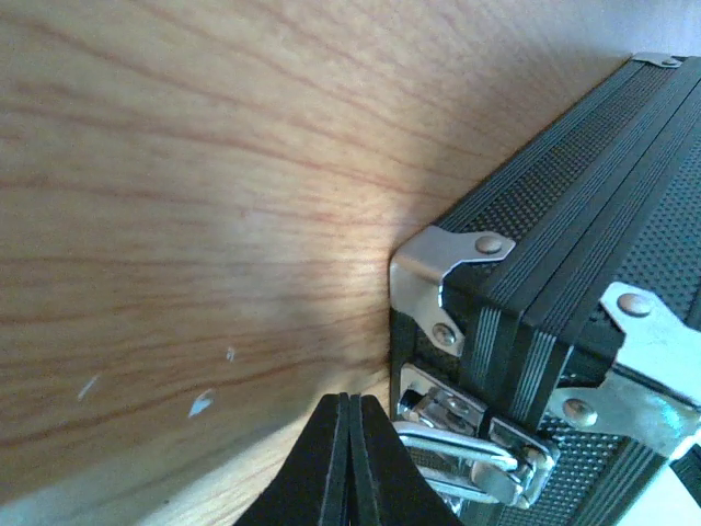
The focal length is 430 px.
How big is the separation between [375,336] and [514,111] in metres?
0.08

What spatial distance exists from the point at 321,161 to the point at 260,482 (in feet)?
0.23

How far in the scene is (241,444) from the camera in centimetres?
8.3

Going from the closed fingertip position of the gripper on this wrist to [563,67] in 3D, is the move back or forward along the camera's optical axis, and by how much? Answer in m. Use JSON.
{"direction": "forward", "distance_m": 0.045}

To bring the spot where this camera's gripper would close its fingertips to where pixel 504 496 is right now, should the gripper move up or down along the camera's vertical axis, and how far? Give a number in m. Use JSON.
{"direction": "down", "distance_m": 0.020}

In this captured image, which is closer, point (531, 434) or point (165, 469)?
point (165, 469)

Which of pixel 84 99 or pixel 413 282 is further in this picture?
pixel 413 282

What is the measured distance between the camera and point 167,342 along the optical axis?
6.0 cm

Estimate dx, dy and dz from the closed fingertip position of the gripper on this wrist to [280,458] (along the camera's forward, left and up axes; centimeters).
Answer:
(0.2, 1.6, -1.0)

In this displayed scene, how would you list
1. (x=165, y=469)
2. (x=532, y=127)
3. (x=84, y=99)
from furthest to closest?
(x=532, y=127)
(x=165, y=469)
(x=84, y=99)

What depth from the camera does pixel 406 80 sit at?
0.08m

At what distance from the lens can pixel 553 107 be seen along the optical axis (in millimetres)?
148

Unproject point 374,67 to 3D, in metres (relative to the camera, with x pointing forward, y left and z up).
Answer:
(0.070, -0.005, 0.033)

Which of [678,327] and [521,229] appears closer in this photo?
[678,327]

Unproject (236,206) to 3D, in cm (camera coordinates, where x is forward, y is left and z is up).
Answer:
(6.0, 1.5, 0.8)

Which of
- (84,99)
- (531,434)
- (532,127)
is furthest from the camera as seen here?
(532,127)

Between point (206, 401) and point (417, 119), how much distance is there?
0.217 feet

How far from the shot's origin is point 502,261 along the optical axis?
9.3 centimetres

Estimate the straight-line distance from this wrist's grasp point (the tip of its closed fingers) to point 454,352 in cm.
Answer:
2.8

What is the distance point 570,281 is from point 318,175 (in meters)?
0.06

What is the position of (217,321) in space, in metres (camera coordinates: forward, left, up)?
(0.066, 0.020, -0.009)

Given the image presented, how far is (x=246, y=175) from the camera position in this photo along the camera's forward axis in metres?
0.06

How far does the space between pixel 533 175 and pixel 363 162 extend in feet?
0.22

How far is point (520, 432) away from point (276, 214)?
0.07 m

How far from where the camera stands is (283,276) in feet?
0.24

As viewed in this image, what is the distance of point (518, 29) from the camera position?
0.10 meters

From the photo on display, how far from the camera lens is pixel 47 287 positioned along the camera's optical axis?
45mm
